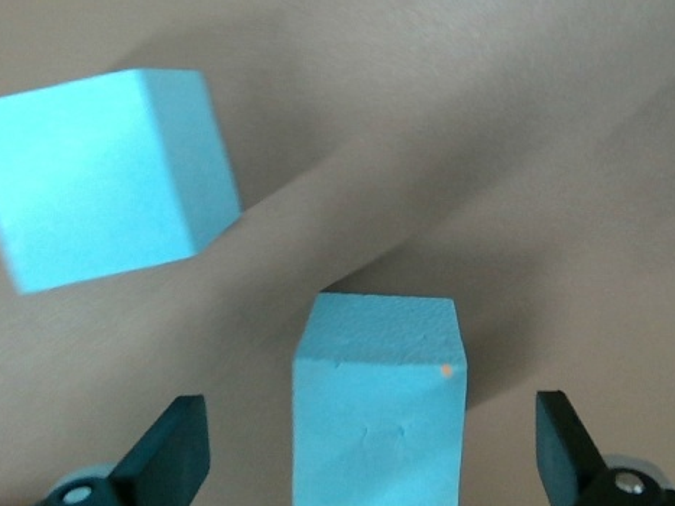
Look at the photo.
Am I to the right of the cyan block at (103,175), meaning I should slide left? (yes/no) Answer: yes
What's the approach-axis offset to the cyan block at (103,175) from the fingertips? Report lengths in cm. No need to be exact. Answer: Something like 2 cm.
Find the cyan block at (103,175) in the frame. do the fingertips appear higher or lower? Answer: In the frame, the fingertips appear lower than the cyan block at (103,175).
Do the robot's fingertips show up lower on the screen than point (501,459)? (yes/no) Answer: No.
